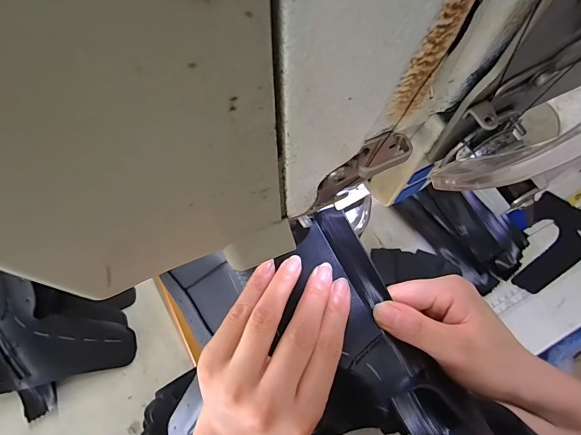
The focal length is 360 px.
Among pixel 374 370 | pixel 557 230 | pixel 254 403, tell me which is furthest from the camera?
pixel 557 230

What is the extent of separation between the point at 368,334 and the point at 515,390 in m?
0.099

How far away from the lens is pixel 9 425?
14.77 inches

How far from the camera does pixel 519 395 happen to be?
210 millimetres

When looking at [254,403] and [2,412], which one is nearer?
[254,403]

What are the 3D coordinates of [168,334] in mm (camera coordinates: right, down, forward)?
(-134, 132, 407)

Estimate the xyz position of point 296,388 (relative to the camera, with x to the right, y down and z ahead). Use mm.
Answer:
(4, 94, 192)

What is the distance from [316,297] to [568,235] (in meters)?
0.392

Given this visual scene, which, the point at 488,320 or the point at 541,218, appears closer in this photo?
the point at 488,320

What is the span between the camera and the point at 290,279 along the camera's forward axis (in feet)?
0.735

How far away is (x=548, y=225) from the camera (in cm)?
43.0

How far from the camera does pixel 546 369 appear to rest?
0.226m

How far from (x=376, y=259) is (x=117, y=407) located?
314mm

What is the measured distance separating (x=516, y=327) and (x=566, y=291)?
0.246ft

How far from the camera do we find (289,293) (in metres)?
0.217

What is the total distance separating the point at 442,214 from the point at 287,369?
1.025 feet

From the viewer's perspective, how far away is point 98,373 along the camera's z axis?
0.396 metres

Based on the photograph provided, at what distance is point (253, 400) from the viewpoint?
191 millimetres

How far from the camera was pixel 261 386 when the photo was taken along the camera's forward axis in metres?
0.192

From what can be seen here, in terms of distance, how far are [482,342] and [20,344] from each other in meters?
0.436

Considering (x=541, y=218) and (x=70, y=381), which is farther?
(x=541, y=218)

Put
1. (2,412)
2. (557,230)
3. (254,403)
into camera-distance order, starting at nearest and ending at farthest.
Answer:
1. (254,403)
2. (2,412)
3. (557,230)

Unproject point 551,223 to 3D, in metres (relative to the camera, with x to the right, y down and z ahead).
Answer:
(0.330, 0.008, 0.430)
